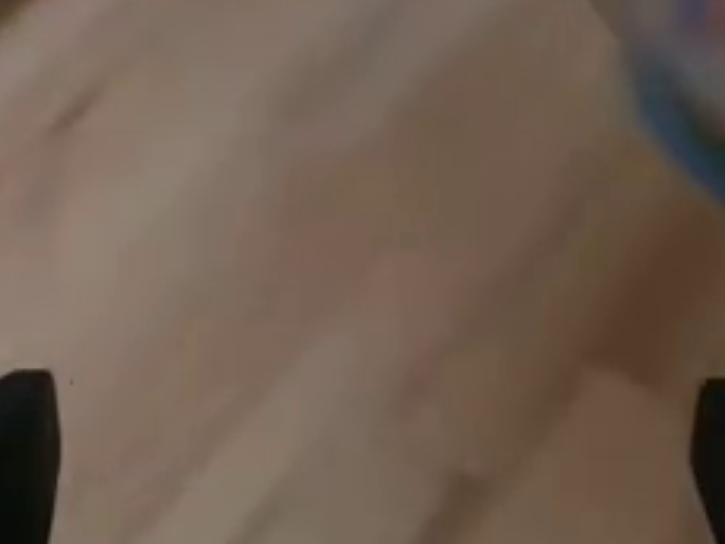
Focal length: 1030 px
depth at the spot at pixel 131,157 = 33.6 cm
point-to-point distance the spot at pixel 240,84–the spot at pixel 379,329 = 10.6 cm
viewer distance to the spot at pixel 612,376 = 30.2 cm
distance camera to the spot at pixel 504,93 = 35.5 cm
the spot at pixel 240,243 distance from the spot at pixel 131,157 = 5.0 cm
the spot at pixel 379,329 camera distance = 30.7 cm
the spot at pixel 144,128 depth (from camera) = 34.2 cm
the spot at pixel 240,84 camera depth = 35.4 cm
